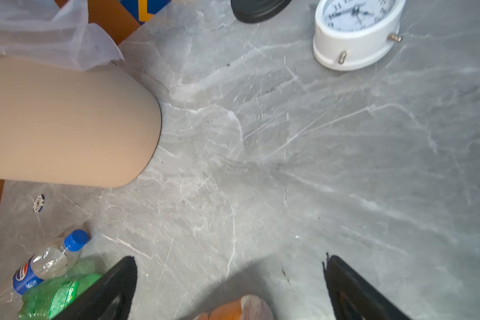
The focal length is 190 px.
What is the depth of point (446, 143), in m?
0.18
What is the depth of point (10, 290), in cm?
31.3
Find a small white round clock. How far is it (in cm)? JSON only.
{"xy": [357, 16], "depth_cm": 20.6}
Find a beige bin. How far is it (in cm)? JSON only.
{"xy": [54, 124], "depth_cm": 20.8}
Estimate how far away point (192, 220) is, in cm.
27.2
